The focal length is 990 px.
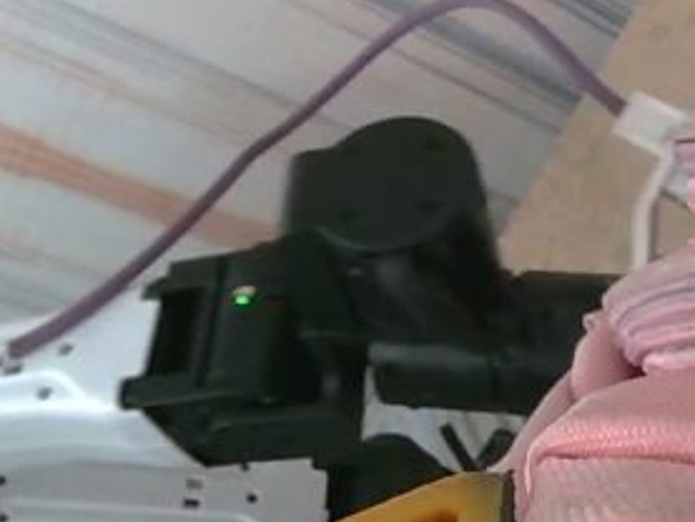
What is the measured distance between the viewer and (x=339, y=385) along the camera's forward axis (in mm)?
370

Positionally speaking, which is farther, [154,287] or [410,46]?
[410,46]

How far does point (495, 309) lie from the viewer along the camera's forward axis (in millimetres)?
350

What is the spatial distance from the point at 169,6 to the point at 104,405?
1.360 ft

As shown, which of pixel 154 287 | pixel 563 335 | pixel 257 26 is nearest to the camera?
pixel 563 335

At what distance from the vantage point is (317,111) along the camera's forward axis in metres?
0.787

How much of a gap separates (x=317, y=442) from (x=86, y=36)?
0.457 metres

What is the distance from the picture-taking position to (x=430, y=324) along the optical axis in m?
0.338

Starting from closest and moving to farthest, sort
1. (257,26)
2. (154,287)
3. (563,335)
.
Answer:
(563,335)
(154,287)
(257,26)

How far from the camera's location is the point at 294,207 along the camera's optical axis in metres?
0.334

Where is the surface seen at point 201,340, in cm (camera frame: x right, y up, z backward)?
(-5.2, -2.8, -38.6)

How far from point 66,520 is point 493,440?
0.807 feet

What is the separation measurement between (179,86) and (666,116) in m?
0.364

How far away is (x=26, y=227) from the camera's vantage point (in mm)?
806

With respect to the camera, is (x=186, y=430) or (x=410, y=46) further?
(x=410, y=46)

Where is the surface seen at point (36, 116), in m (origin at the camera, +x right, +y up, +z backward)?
(-0.223, 0.107, -0.762)

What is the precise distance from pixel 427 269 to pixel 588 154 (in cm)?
42.6

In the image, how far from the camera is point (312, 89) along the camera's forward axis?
777mm

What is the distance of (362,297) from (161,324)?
4.13 inches

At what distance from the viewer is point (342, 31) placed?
75.6 centimetres

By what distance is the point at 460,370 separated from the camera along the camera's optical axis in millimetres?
360

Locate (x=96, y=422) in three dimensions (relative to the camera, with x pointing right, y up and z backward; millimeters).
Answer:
(-91, -59, -398)
